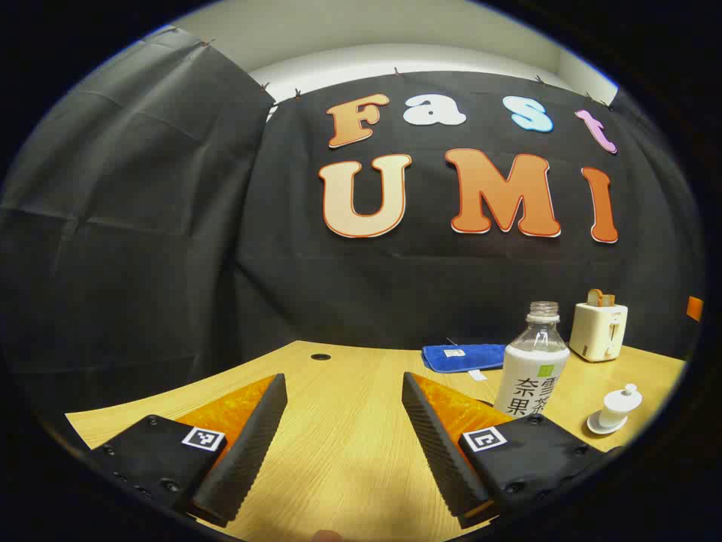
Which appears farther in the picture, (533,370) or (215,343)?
(215,343)

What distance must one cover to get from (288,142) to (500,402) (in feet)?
3.519

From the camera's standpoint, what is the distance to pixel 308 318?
2.505ft

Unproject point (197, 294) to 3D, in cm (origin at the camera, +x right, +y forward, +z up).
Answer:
(-52.7, 64.7, -8.4)

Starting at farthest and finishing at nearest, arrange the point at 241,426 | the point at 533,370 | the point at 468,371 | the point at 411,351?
the point at 411,351, the point at 468,371, the point at 533,370, the point at 241,426

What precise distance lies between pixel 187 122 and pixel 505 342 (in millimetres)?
1366

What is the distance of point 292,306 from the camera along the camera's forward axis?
2.539ft

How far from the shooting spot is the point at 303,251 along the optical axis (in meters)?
0.775

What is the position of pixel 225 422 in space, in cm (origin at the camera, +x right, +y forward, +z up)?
(-5.9, 7.4, -7.6)

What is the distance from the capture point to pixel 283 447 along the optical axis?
22.7 centimetres

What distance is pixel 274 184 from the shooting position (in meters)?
0.824

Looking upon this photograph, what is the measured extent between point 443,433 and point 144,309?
750mm

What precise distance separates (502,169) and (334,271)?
70.3 cm

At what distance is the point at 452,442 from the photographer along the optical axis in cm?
6.6

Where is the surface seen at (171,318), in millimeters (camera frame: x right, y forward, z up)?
(-566, 545, -160)

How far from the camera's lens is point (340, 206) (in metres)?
0.757

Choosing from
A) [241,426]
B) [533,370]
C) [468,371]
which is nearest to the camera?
[241,426]

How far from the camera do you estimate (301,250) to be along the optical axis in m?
0.777

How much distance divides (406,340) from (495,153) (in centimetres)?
79.3

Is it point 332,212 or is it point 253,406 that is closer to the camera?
point 253,406

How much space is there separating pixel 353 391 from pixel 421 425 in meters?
0.393

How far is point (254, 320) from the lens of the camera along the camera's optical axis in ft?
2.621
